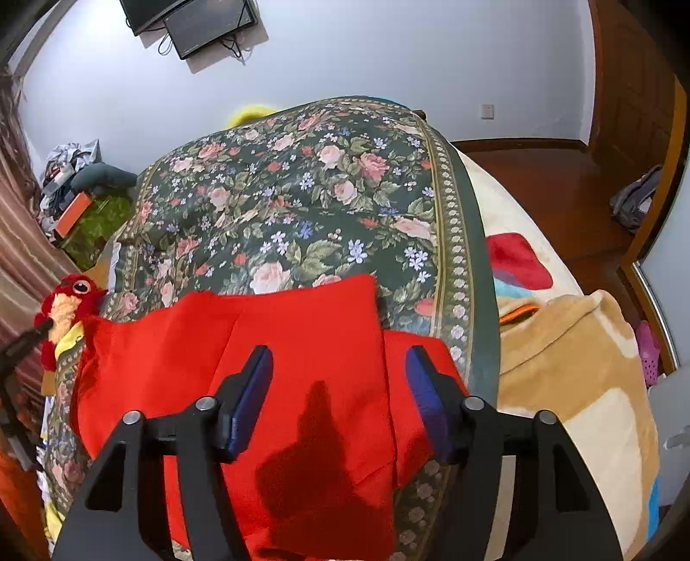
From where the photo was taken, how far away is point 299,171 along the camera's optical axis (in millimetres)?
384

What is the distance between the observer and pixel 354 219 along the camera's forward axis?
0.970 feet

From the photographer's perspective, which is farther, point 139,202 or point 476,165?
point 139,202

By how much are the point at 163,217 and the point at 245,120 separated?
0.949 meters

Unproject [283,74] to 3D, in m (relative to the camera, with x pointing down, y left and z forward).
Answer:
(-0.990, 0.252, 0.937)

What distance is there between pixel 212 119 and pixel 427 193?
4.221ft

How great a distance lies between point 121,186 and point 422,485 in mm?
1900

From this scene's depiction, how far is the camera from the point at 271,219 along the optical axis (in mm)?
304

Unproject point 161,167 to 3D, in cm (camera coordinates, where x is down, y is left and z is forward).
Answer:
(-29.2, 43.7, 50.9)

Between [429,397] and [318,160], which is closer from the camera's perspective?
[429,397]

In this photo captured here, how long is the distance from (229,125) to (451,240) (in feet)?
4.338

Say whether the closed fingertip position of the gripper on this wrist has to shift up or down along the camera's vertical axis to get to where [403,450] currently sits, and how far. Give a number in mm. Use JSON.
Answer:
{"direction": "down", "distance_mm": 56}

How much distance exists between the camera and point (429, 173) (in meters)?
0.365

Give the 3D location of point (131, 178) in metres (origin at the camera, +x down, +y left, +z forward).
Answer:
(-0.660, 1.279, 1.185)

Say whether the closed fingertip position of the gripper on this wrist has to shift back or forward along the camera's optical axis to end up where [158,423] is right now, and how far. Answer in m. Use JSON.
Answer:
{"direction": "back", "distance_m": 0.064}

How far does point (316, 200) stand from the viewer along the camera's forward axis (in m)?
0.377

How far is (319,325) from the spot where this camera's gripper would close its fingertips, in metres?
0.064

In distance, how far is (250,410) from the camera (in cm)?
8.2

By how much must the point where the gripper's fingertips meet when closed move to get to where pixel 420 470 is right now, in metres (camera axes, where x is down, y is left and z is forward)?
(0.092, -0.057, 0.016)

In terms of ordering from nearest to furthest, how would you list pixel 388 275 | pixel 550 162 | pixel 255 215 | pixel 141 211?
pixel 388 275, pixel 255 215, pixel 141 211, pixel 550 162

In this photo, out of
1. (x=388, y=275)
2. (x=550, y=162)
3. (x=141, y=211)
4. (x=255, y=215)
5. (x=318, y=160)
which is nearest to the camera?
(x=388, y=275)

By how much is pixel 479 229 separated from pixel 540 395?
20.1 cm

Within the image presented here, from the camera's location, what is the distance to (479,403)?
0.071m

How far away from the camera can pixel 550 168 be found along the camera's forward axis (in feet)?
3.382

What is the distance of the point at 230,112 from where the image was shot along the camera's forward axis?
41.87 inches

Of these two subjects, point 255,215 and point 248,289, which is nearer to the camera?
point 248,289

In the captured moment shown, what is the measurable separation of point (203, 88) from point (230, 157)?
2.984ft
